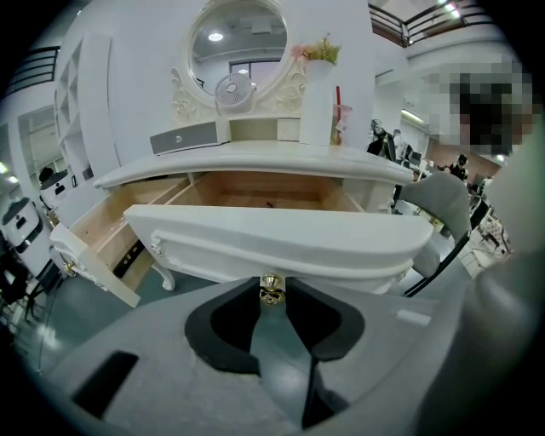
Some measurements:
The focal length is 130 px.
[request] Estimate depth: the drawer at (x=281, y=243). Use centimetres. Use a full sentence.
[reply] In this image, the depth of the drawer at (x=281, y=243) is roughly 10.1 centimetres.
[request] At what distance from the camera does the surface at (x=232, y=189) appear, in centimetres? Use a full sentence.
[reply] The distance between the lens and the surface at (x=232, y=189) is 40.2 centimetres.
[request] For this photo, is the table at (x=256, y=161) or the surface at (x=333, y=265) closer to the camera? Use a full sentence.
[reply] Of the table at (x=256, y=161) and the surface at (x=333, y=265), nearest the camera position is the surface at (x=333, y=265).
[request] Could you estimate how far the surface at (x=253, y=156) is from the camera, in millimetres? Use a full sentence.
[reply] Measured from the camera, the surface at (x=253, y=156) is 204 millimetres away.
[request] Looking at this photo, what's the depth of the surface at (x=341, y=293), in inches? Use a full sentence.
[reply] Measured from the camera, the surface at (x=341, y=293) is 2.8 inches away.
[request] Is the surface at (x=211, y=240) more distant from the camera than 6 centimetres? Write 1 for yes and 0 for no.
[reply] 1
